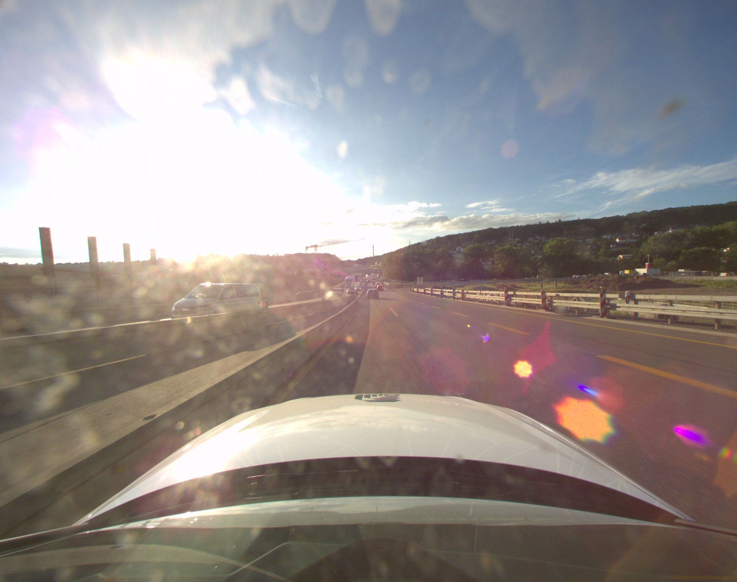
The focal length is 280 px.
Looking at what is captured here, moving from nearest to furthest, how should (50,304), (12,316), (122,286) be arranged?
(12,316) < (50,304) < (122,286)

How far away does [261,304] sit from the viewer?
15797 millimetres

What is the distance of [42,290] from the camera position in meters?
18.3

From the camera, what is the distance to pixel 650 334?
8.56 m

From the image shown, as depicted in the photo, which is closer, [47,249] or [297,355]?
[297,355]

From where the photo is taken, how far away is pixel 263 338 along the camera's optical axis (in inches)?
364

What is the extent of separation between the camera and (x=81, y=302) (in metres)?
20.8

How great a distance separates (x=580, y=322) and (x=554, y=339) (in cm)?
491

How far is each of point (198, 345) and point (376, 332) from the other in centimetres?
550

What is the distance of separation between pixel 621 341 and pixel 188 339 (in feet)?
39.6

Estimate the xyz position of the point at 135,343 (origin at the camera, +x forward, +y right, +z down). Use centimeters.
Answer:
(655, -567, 128)

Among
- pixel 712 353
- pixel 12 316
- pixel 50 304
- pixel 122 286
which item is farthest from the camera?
pixel 122 286

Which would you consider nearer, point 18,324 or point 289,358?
point 289,358

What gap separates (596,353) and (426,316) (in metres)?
9.14

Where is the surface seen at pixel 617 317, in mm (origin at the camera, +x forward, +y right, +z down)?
(13459, 11883, 1339)

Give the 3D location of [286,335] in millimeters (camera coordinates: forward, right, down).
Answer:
(9605, -3042, 1599)

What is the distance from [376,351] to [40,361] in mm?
6371

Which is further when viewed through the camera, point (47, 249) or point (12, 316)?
point (47, 249)

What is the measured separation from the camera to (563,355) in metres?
6.05

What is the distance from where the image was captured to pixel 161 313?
18.1 m

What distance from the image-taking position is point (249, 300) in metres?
14.8

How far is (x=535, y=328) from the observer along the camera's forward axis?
32.6 ft

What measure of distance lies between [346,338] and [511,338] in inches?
199
